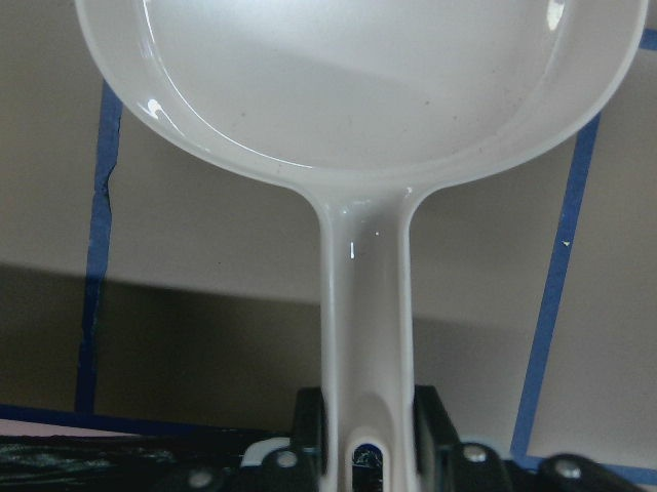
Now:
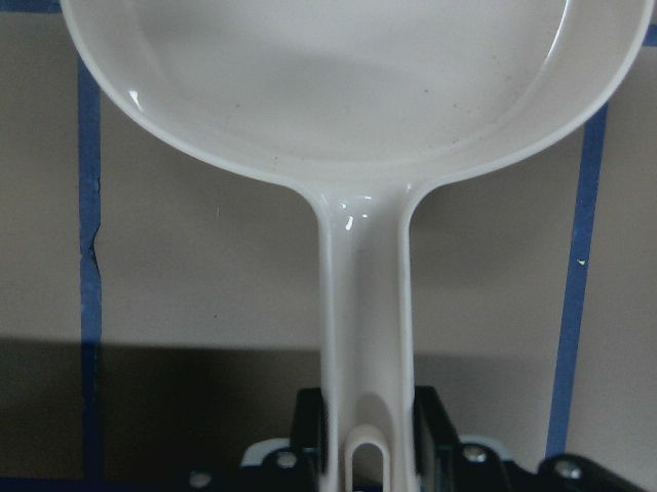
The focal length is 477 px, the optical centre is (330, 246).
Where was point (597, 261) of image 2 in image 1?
[580, 244]
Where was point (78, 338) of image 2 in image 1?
[83, 272]
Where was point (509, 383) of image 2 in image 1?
[489, 351]
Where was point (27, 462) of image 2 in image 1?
[20, 390]
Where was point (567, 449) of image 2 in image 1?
[536, 417]
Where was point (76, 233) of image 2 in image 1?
[91, 169]
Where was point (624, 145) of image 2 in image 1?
[615, 137]
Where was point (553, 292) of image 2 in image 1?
[538, 269]
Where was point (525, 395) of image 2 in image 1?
[502, 363]
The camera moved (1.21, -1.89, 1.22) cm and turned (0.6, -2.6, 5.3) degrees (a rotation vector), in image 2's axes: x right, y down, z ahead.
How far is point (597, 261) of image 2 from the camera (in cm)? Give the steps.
Same point in image 1: (580, 244)
Lens distortion: small
Corrected for the turn = (580, 244) rotated by (-0.6, 2.6, -5.3) degrees = (607, 224)
Shift in y = 224 − 261 = -37 px
Pixels from centre = 224 − 246 = -22 px
Depth = (focal length × move down − pixels from centre × move ahead) ÷ shift = (477 × (-1.89) − (-22) × 1.22) ÷ (-37) = (-901.53 − (-26.84)) ÷ (-37) = -874.69 ÷ (-37) = 23.6 cm
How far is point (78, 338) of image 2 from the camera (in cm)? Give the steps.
Same point in image 1: (83, 272)
Lens distortion: small
Corrected for the turn = (83, 272) rotated by (-0.6, 2.6, -5.3) degrees = (113, 298)
Shift in y = 298 − 338 = -40 px
Pixels from centre = 298 − 246 = 52 px
Depth = (focal length × move down − pixels from centre × move ahead) ÷ shift = (477 × (-1.89) − 52 × 1.22) ÷ (-40) = (-901.53 − 63.44) ÷ (-40) = -964.97 ÷ (-40) = 24.1 cm
